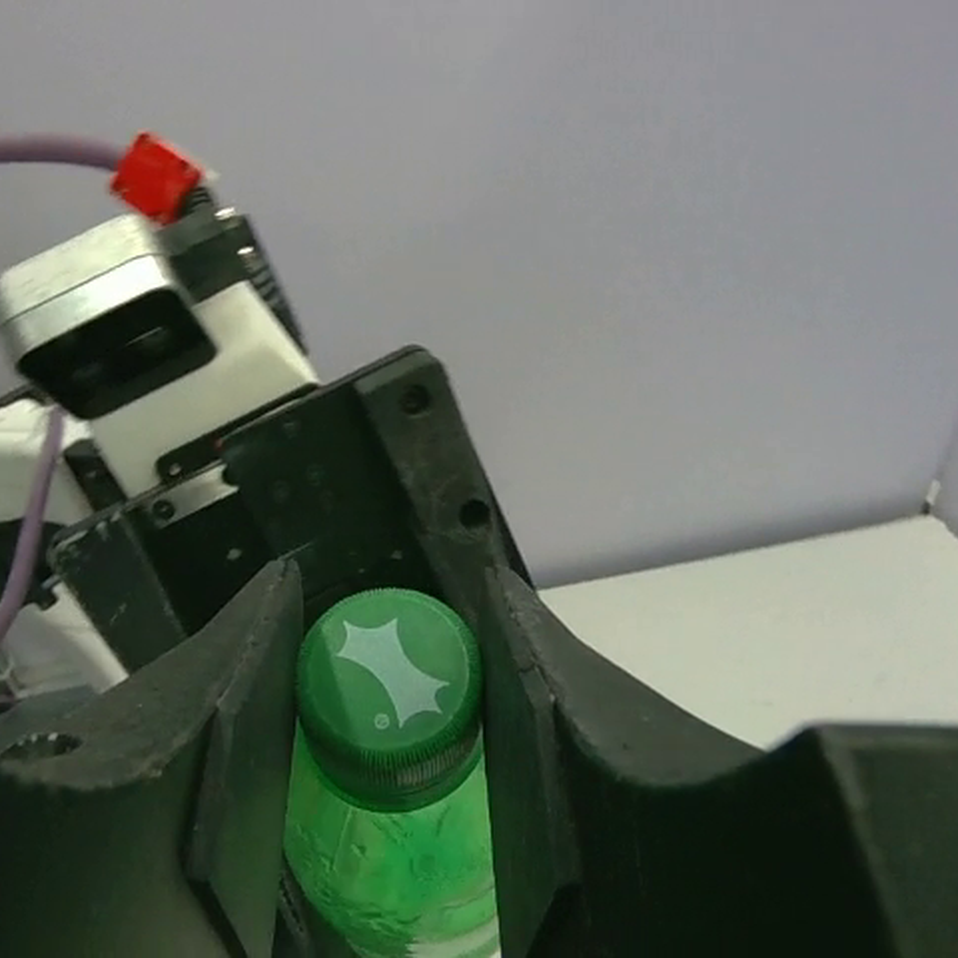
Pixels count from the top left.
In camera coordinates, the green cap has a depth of 13 cm.
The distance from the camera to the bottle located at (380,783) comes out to 13 cm.
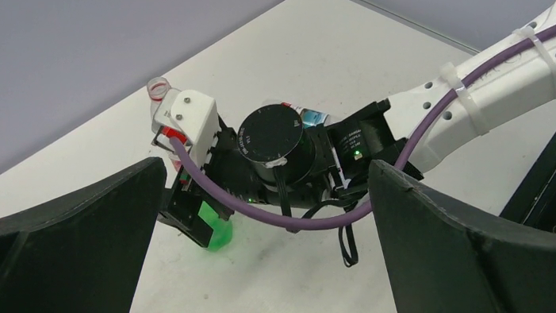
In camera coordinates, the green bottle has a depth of 52 cm.
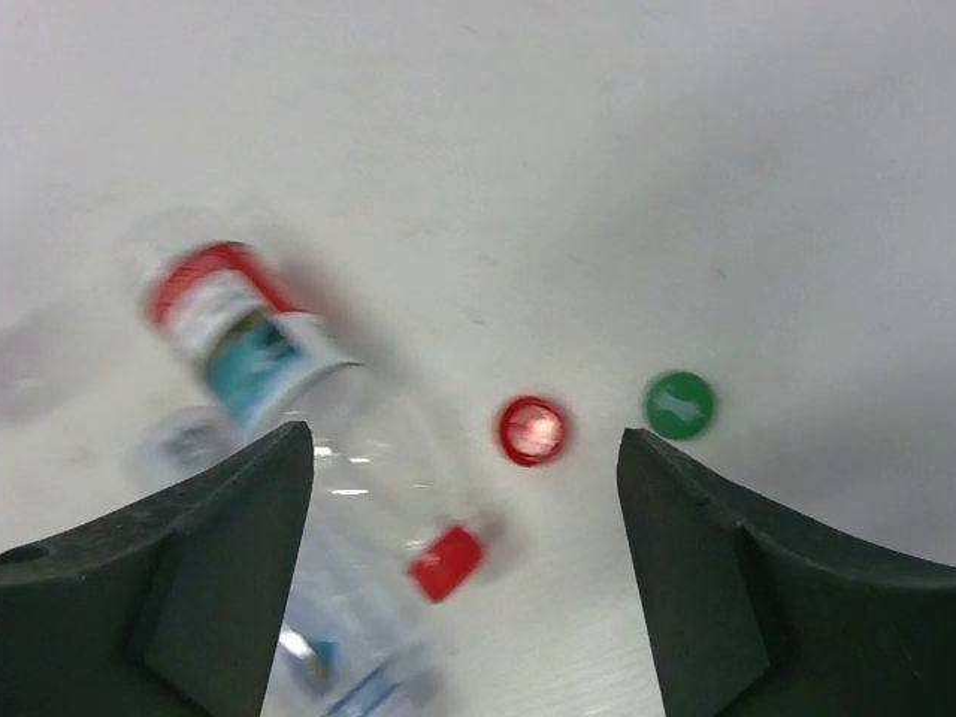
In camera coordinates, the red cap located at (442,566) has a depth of 26 cm.
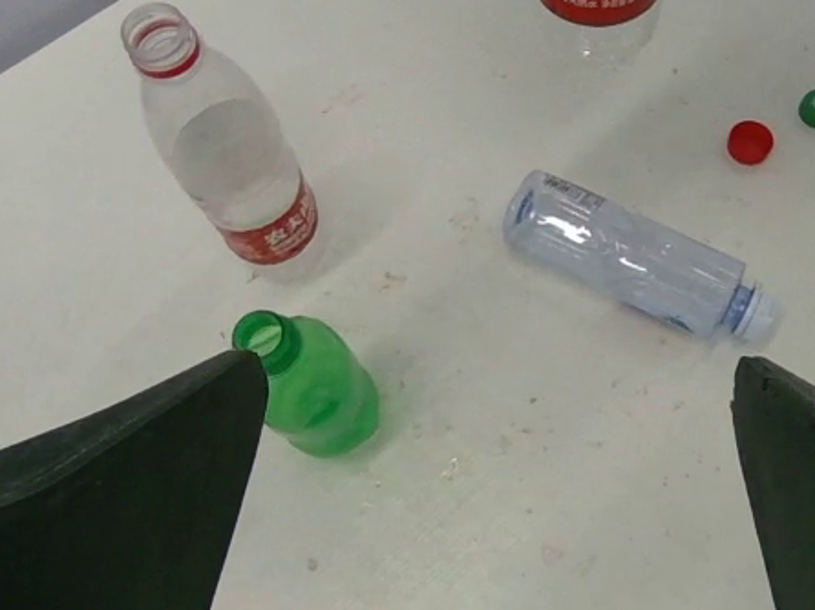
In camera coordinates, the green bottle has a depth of 41 cm.
